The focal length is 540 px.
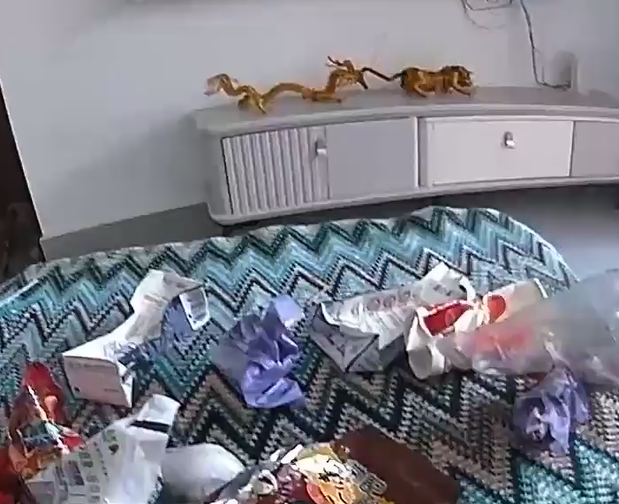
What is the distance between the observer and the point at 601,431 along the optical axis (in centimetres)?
30.4

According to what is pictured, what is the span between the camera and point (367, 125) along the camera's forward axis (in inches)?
61.23

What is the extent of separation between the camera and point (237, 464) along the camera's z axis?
0.270m

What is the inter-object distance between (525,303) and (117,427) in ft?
0.978

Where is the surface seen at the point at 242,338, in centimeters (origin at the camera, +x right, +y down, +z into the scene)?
(-4.6, 5.9, 36.6)

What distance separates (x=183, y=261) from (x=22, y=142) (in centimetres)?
138.3

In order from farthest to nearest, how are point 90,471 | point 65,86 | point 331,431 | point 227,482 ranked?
point 65,86 → point 331,431 → point 227,482 → point 90,471

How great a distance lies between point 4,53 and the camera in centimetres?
147.1

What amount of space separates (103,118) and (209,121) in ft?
1.243

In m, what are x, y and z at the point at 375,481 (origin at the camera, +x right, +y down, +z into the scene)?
(0.037, 0.121, 0.270)

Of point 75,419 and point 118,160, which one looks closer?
point 75,419

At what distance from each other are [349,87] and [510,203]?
2.304 ft

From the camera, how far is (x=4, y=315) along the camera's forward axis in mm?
479

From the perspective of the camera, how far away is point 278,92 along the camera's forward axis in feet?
5.448

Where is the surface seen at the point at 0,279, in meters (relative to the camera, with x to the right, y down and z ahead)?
(-1.055, 0.051, 1.658)

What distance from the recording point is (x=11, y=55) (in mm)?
1477

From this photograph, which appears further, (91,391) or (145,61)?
(145,61)

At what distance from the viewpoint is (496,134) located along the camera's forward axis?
1.666 metres

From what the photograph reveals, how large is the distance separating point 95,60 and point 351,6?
819mm

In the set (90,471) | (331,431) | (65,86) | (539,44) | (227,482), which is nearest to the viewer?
(90,471)

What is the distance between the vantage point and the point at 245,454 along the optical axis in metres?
0.308

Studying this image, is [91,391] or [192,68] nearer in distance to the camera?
[91,391]

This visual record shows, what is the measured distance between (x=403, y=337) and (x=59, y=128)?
1.577 metres
